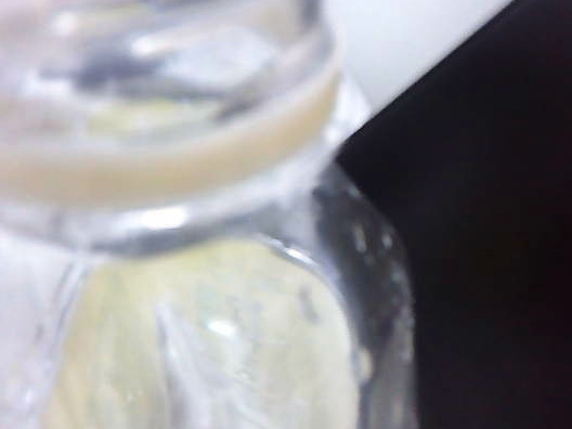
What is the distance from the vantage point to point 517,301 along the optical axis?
21.7 centimetres

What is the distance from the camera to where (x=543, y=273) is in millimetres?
210

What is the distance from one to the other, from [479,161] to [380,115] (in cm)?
5.3

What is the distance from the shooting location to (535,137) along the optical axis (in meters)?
0.206

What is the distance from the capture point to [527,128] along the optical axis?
8.17 inches

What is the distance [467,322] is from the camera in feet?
0.757

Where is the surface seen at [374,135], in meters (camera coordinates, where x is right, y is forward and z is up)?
(0.044, 0.248, 0.039)

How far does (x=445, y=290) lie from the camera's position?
0.771 ft

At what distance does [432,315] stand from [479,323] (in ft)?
0.070

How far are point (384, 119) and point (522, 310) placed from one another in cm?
10.7

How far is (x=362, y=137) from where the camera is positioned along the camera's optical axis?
0.251 meters

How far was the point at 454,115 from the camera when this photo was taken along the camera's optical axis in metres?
0.224

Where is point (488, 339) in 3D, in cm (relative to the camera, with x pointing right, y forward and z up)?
(9.1, 22.6, -5.6)

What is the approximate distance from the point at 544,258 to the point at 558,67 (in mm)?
77

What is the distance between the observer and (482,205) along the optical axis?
221 millimetres

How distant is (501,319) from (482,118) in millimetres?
89

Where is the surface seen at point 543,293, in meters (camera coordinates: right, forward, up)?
(0.108, 0.211, -0.033)

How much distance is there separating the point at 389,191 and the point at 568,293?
0.087 metres
